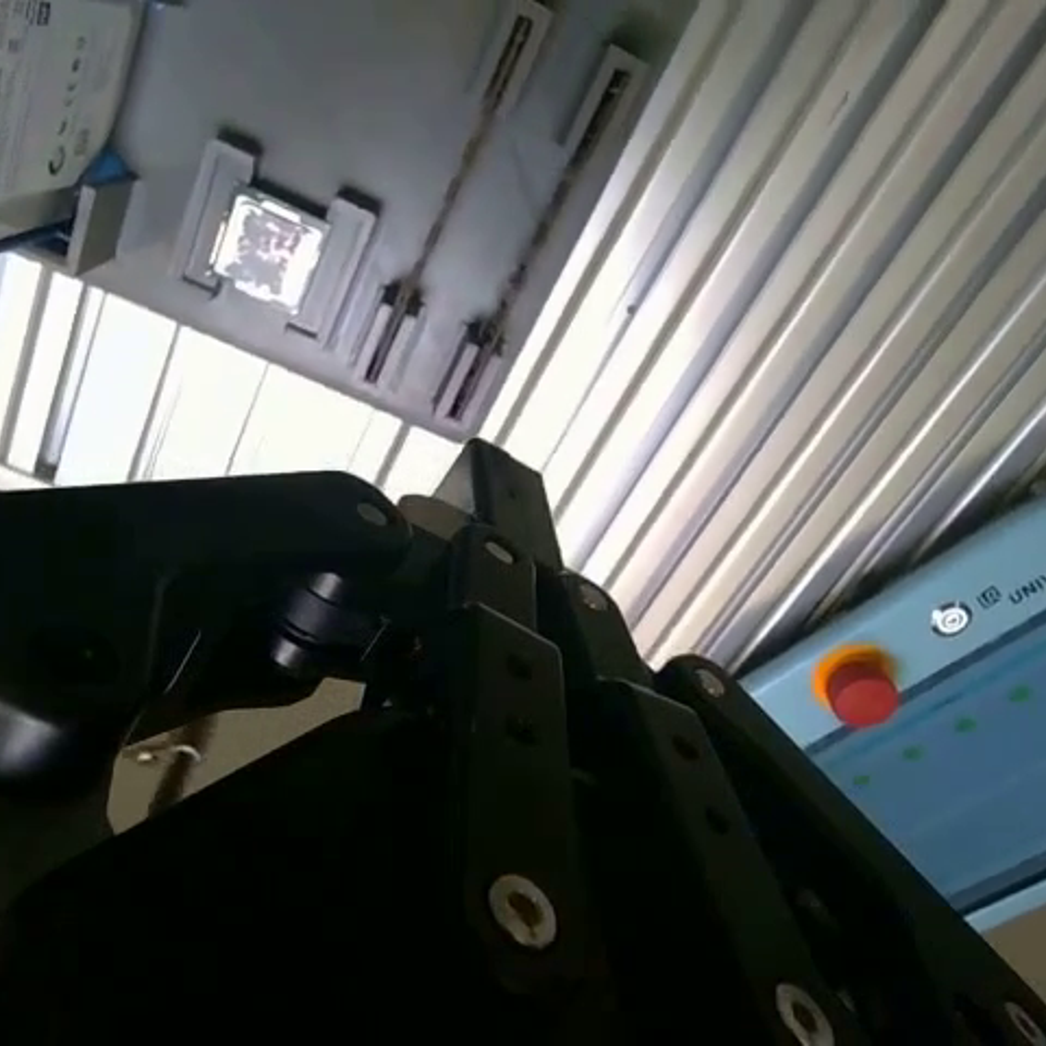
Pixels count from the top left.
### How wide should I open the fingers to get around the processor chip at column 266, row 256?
3.6 centimeters

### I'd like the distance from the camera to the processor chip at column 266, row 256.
32.0 centimeters

